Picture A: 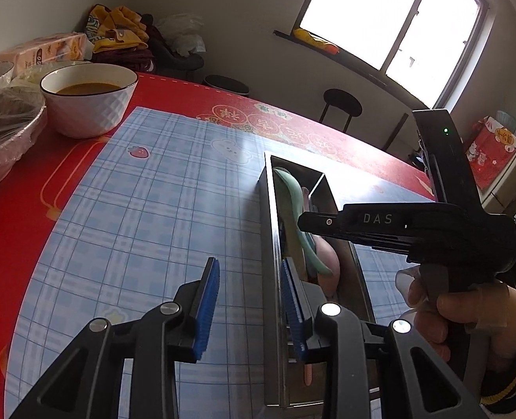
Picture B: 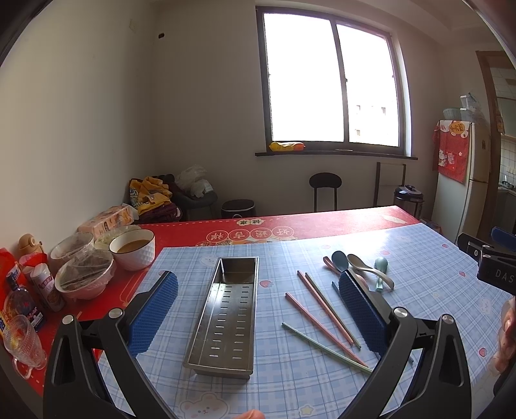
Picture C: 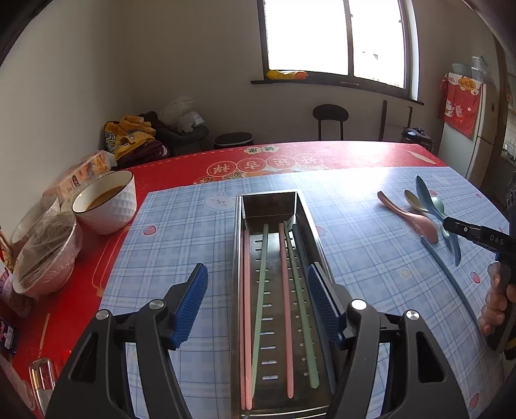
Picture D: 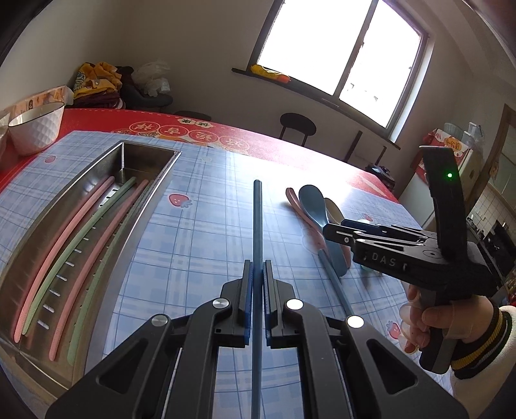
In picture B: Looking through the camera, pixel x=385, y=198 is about 153.2 centimeters away.
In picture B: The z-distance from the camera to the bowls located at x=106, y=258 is 39.4 centimeters.
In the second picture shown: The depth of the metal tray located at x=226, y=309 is 35.1 centimeters.
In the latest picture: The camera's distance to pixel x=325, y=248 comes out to 23.8 centimeters.
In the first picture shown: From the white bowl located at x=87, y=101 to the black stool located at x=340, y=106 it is 130.1 centimeters.
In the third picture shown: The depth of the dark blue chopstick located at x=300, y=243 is 25.7 centimeters.
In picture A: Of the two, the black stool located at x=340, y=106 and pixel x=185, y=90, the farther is the black stool located at x=340, y=106.
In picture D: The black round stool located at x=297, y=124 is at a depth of 115.7 centimeters.
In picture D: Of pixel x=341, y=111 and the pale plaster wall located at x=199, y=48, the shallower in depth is the pale plaster wall located at x=199, y=48.
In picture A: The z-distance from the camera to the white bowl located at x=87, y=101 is 20.4 centimeters.
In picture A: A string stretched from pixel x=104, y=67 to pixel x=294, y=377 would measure 46.4 centimeters.
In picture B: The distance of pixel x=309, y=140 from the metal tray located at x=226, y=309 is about 147.2 centimeters.
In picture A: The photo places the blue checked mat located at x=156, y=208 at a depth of 22.8 centimeters.
